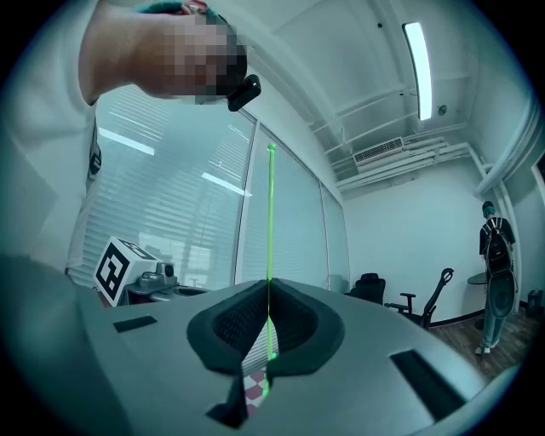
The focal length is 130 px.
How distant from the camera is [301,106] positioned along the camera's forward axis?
67.58 inches

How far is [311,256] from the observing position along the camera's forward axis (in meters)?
1.055

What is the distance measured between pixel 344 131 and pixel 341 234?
1.842 metres

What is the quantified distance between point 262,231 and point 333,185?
1966mm

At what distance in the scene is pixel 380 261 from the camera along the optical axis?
70.02 inches

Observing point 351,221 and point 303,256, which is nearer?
point 303,256

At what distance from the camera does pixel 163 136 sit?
0.427 metres

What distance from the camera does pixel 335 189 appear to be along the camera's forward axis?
2.209 meters

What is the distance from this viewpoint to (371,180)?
6.645 ft

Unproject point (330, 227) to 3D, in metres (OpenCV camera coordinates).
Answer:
(0.764, 0.186, 1.570)

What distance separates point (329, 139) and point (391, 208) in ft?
5.787

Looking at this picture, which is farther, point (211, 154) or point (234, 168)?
point (234, 168)

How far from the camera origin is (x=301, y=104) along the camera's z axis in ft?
5.480

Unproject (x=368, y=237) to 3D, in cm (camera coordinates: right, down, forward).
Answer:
(180.6, 44.6, 205.9)

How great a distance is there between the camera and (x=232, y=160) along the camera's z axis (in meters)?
0.685

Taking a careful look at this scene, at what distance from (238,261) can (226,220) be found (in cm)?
19.3

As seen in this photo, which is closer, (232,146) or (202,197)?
(202,197)
